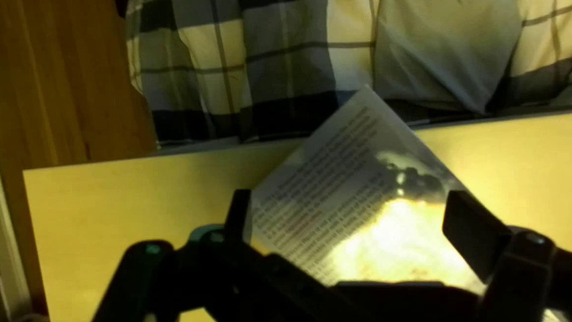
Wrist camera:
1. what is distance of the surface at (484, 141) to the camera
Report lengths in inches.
Around 8.4 in.
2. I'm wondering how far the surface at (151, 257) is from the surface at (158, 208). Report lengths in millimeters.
It comes to 153 mm.
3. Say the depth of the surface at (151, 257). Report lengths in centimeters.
10.2 cm or so.
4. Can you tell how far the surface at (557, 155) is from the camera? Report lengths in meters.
Roughly 0.210 m from the viewpoint.
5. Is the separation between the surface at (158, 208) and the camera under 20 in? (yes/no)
Yes
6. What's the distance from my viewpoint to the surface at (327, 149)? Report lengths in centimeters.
Estimated at 20.5 cm.
